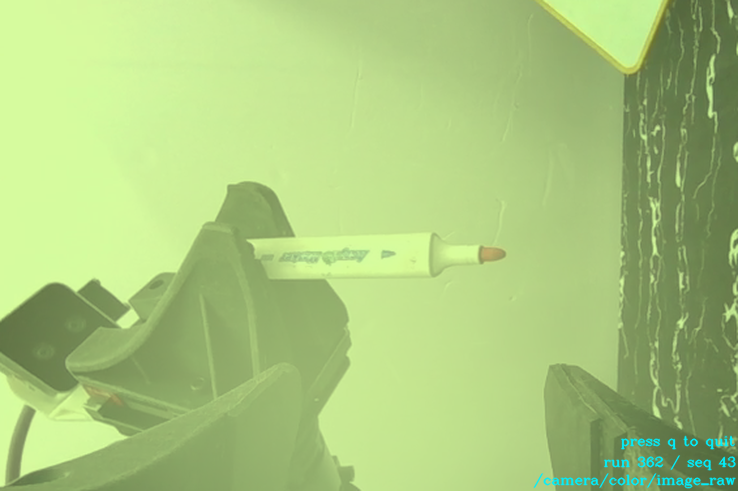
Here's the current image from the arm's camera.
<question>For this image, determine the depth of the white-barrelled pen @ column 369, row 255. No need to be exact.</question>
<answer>The distance from the camera to the white-barrelled pen @ column 369, row 255 is 0.16 metres.</answer>
